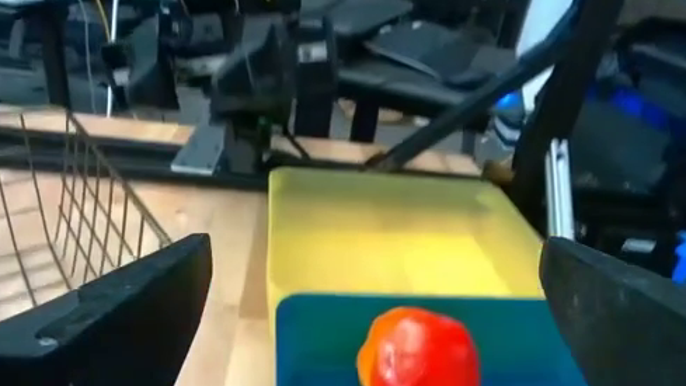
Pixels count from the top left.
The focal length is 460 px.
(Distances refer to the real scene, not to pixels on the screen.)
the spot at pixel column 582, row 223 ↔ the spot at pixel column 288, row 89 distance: 0.45 metres
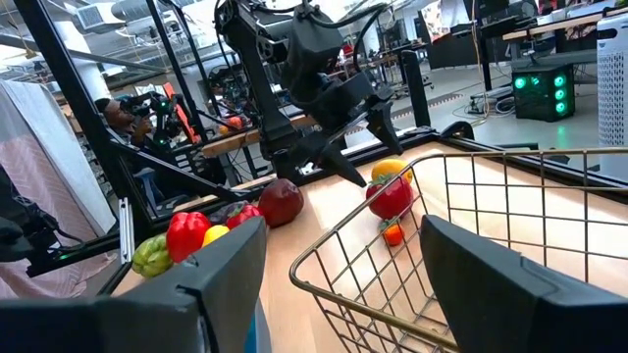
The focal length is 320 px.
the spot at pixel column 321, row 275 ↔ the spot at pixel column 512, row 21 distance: 4.13 metres
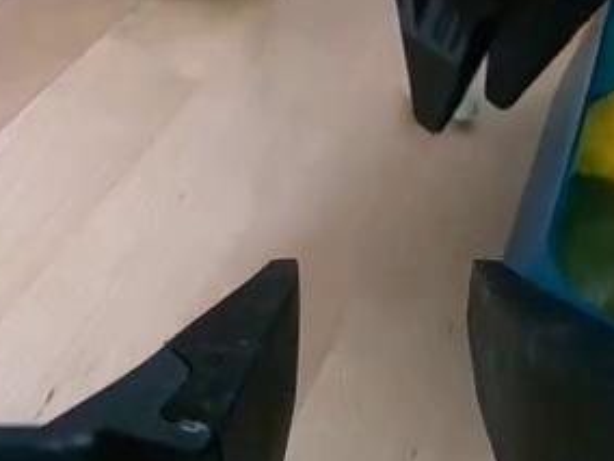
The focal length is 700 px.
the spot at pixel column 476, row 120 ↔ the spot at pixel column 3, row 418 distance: 0.21 metres
